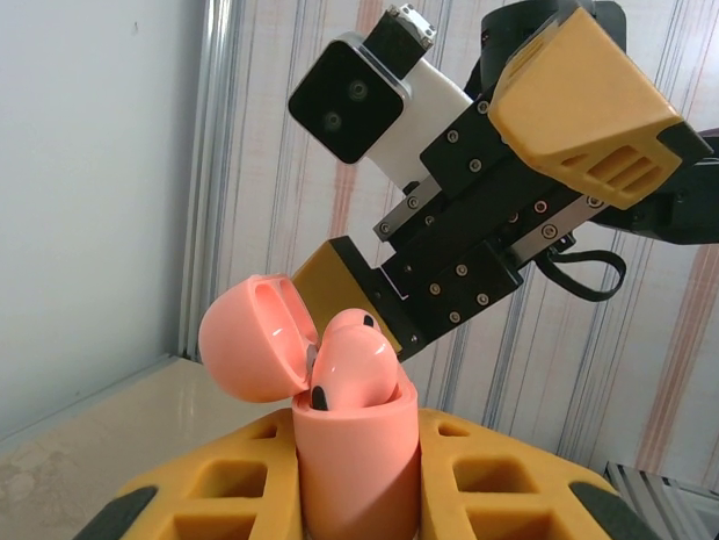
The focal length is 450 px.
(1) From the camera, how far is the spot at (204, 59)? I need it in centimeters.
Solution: Depth: 74.0 cm.
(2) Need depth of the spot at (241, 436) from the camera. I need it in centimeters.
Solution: I'd say 7.8 cm.
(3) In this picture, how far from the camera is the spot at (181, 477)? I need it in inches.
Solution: 2.6 in or so.
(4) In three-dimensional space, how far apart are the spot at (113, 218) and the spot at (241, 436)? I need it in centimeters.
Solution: About 72.6 cm apart.
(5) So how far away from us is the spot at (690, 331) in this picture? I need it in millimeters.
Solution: Roughly 621 mm.
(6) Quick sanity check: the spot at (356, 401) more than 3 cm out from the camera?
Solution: yep
